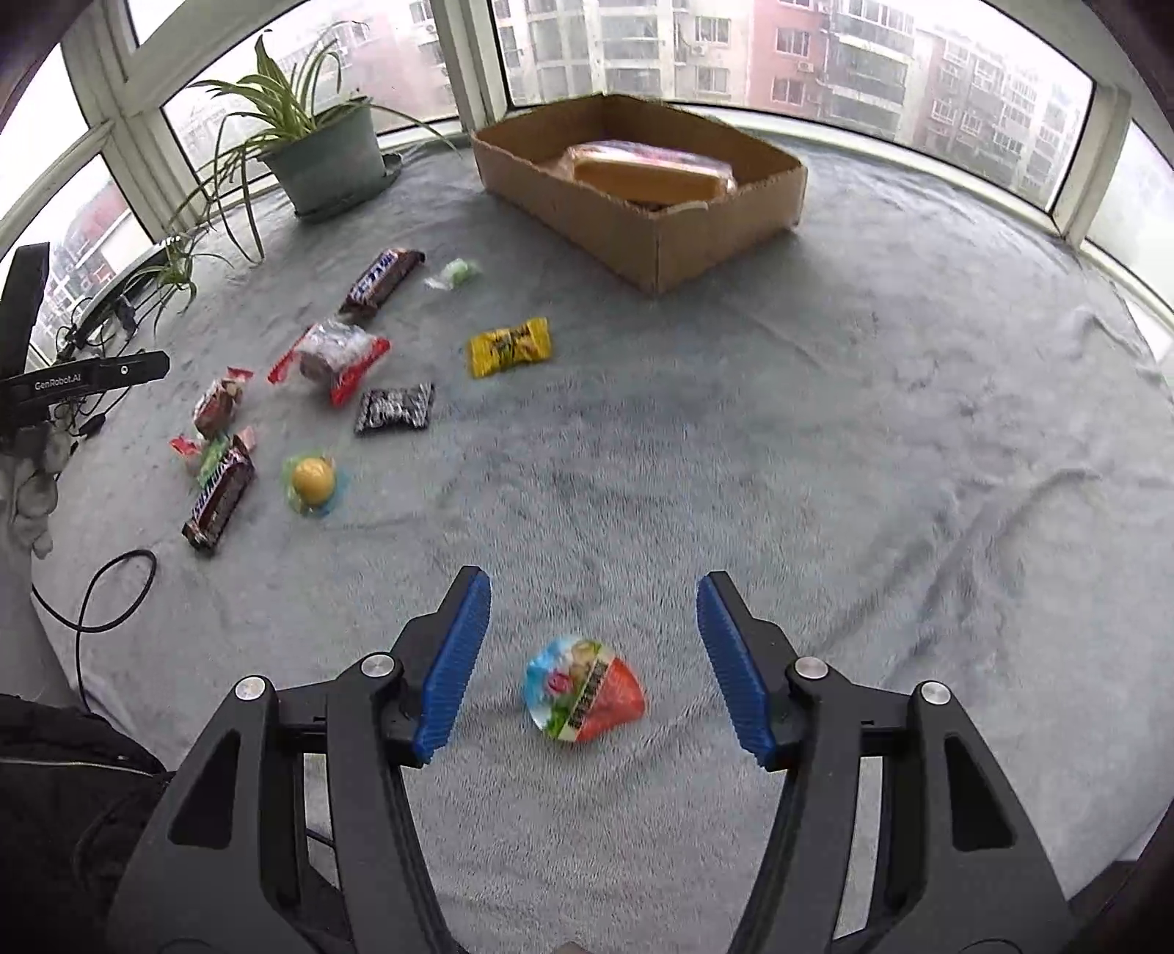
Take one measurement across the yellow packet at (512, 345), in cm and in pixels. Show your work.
True size ≈ 5.0 cm
Endpoints: (468, 358), (549, 336)
Size in the image = √((549 − 468)² + (358 − 336)²) = 84 px
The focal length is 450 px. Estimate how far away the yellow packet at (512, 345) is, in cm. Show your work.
Distance = focal length × true size ÷ size in the image = 450 × 5.0 ÷ 84 = 26.8 cm
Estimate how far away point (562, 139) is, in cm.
38.0
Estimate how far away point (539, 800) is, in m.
0.146
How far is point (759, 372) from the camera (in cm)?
23.8
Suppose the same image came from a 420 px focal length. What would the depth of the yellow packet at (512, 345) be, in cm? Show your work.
Distance = focal length × true size ÷ size in the image = 420 × 5.0 ÷ 84 = 25.0 cm
